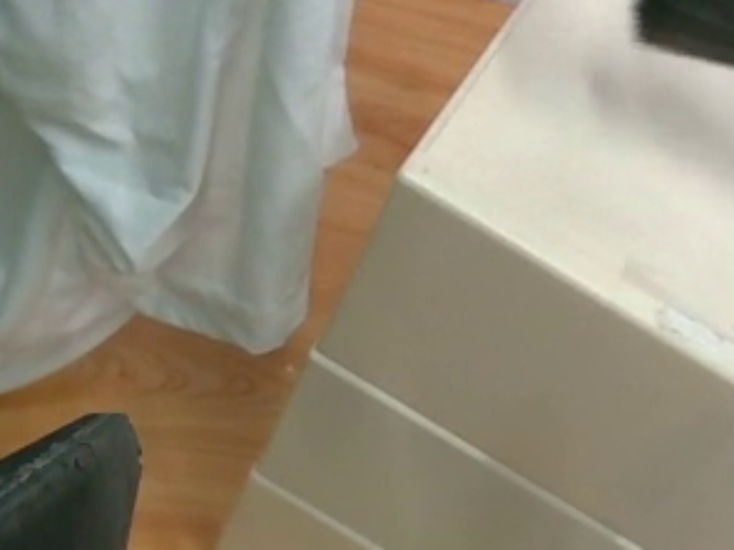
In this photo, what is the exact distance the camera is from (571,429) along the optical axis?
0.916 ft

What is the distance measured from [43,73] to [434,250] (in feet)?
0.37

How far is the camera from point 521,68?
0.939ft

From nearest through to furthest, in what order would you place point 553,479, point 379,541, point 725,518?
point 725,518 < point 553,479 < point 379,541

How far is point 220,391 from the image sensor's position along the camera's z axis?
1.572ft

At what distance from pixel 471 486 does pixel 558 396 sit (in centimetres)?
5.7

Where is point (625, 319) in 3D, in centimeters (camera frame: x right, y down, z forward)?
(6.0, 1.1, 24.6)

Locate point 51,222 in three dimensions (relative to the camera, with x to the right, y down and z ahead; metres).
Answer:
(-0.099, -0.016, 0.348)

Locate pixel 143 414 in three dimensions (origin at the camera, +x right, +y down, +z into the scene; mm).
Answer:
(-94, 60, 462)

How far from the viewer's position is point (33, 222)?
0.35 meters

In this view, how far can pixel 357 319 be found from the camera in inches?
11.40

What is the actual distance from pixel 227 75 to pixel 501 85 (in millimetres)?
70

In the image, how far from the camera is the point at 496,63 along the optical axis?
0.930 ft

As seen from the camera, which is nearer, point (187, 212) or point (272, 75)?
point (272, 75)

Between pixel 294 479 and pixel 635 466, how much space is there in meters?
0.13

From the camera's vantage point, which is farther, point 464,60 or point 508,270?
point 464,60

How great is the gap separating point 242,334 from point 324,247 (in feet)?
0.70

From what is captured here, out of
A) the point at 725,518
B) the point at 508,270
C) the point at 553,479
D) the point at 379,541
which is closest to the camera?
the point at 508,270

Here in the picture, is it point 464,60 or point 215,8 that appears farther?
point 464,60

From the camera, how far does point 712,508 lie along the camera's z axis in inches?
10.82

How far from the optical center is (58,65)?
0.932 ft

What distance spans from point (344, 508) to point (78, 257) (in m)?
0.12

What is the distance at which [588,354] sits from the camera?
0.847ft
